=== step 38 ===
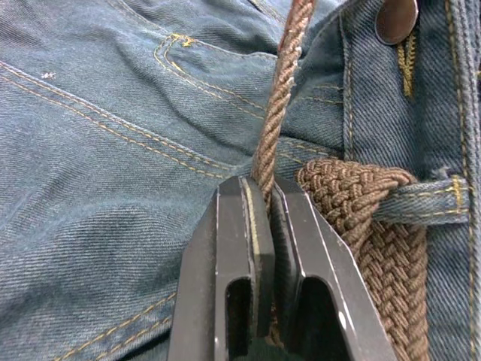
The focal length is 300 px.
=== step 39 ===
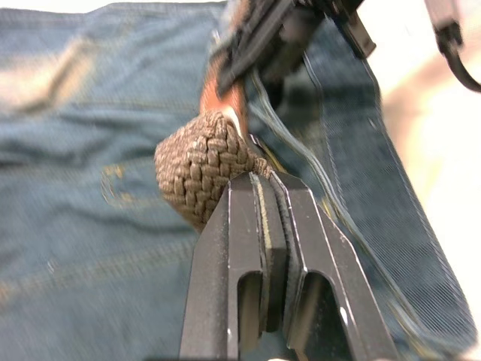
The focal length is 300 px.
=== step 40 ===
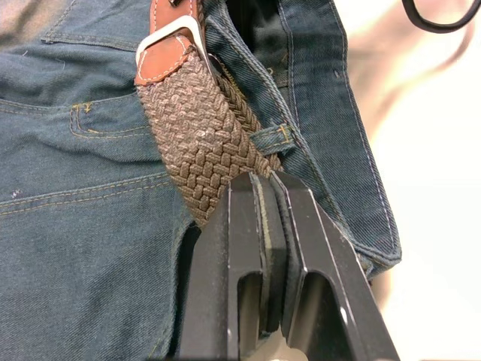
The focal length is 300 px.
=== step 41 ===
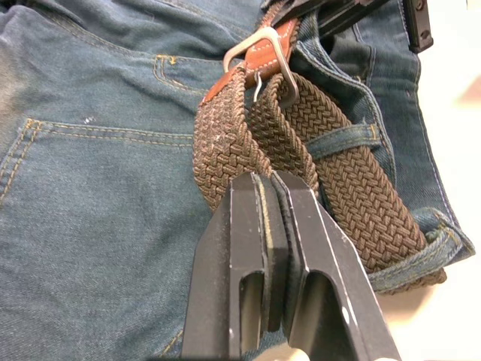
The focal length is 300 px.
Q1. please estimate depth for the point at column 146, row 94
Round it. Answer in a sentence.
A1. The camera is separated from the point at column 146, row 94 by 22 cm.

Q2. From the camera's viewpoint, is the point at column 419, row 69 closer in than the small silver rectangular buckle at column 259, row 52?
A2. no

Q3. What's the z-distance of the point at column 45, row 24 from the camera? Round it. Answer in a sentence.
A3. The depth of the point at column 45, row 24 is 23 cm.

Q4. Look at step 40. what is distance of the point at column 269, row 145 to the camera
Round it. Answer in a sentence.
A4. Along the camera's viewing axis, the point at column 269, row 145 is 12 cm out.

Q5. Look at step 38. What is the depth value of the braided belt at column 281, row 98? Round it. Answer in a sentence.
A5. From the lens, the braided belt at column 281, row 98 is about 8 cm away.

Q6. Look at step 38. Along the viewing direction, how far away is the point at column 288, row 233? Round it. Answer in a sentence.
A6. The range from the camera to the point at column 288, row 233 is 7 cm.

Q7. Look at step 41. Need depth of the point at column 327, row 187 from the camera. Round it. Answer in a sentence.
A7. The camera is separated from the point at column 327, row 187 by 16 cm.

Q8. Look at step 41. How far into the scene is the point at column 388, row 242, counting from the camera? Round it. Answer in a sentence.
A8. Looking through the camera, the point at column 388, row 242 is about 14 cm away.

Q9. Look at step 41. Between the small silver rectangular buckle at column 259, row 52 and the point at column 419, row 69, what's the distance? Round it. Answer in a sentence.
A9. Between the small silver rectangular buckle at column 259, row 52 and the point at column 419, row 69, the distance is 16 cm.

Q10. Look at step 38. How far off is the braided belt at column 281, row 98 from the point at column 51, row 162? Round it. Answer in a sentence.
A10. Taking depth into account, the point at column 51, row 162 and the braided belt at column 281, row 98 are 11 cm apart.

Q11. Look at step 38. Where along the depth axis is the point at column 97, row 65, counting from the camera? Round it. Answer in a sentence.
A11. Looking through the camera, the point at column 97, row 65 is about 17 cm away.

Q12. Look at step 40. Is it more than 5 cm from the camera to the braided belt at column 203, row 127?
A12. yes

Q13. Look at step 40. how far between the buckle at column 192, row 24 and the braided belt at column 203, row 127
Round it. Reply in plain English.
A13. Straight-line distance, the buckle at column 192, row 24 to the braided belt at column 203, row 127: 6 cm.

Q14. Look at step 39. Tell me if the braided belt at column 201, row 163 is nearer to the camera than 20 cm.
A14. yes

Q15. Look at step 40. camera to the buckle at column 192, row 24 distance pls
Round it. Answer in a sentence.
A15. The range from the camera to the buckle at column 192, row 24 is 13 cm.

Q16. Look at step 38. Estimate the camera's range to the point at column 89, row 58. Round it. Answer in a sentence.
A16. The point at column 89, row 58 lies at roughly 17 cm from the camera.

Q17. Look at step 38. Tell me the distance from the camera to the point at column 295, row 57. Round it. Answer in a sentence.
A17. From the lens, the point at column 295, row 57 is about 8 cm away.

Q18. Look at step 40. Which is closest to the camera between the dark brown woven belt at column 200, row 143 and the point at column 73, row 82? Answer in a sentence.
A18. In the comparison between the dark brown woven belt at column 200, row 143 and the point at column 73, row 82, the closer to the camera is the dark brown woven belt at column 200, row 143.

